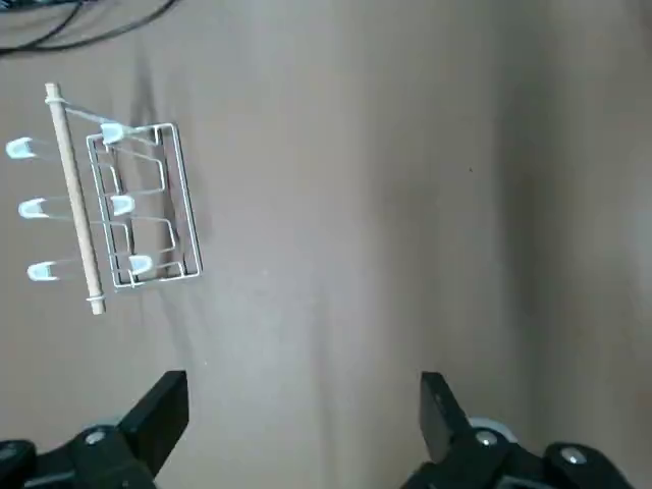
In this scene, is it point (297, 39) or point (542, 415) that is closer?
point (297, 39)

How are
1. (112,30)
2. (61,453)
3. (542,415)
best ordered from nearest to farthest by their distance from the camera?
(61,453) < (112,30) < (542,415)

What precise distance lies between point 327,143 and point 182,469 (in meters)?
0.57

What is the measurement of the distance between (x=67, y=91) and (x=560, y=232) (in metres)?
0.77

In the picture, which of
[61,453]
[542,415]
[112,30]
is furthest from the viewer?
[542,415]

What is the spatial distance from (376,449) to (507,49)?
645 mm

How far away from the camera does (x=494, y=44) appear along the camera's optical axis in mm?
575

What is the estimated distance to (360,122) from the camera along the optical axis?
585 millimetres

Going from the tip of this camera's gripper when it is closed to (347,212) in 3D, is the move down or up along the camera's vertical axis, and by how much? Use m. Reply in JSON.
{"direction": "up", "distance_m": 0.107}

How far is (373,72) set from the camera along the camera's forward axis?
57.9 centimetres

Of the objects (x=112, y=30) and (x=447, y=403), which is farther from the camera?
(x=112, y=30)

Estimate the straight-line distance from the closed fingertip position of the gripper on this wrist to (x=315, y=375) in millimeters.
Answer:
486

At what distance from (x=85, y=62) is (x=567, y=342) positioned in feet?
2.78

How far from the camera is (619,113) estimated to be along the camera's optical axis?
22.96 inches

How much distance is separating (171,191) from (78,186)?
0.19 m

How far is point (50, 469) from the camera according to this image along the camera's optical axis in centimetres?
9.4

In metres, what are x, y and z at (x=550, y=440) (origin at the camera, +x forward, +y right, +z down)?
(0.627, 0.357, 0.305)

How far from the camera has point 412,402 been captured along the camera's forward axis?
62.3 centimetres

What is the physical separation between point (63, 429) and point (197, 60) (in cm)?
61.4

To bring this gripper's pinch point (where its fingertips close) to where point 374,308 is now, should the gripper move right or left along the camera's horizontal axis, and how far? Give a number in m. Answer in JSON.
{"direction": "right", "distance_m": 0.080}

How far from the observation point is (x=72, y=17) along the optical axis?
22.57 inches

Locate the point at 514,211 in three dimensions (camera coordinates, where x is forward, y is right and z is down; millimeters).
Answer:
(596, 283, -59)

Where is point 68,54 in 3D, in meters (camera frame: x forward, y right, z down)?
(0.578, -0.382, -0.289)

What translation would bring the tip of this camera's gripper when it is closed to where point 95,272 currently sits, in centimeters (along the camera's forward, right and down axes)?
(26.0, -23.8, -2.7)

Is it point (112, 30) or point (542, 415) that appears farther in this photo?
point (542, 415)

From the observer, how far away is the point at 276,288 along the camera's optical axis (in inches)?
23.94

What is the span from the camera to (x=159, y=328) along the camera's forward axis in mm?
614
